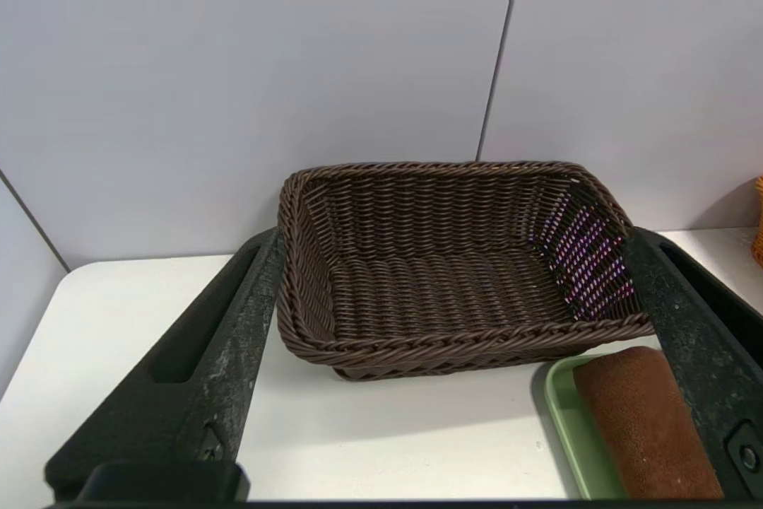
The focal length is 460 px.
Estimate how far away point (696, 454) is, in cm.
30.3
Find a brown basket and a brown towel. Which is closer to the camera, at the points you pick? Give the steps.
Brown basket: pixel (456, 273), depth ≈ 46.8 cm
Brown towel: pixel (628, 389), depth ≈ 33.9 cm
Compare the depths: 33.9 < 46.8
Closer: brown towel
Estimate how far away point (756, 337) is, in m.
0.08
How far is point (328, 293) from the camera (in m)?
0.43
